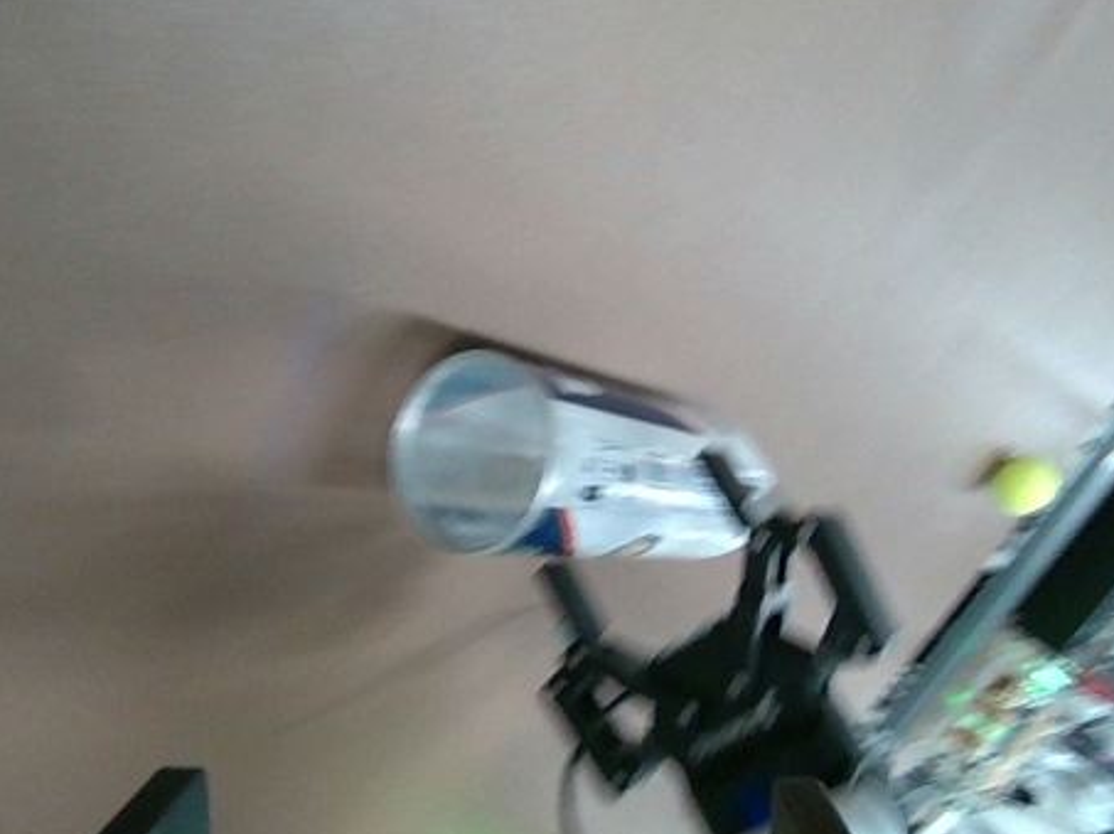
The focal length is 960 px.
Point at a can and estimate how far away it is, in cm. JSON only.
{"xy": [520, 456], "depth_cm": 35.5}
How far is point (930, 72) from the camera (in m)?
0.49
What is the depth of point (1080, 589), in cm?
195.6
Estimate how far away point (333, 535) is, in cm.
38.7
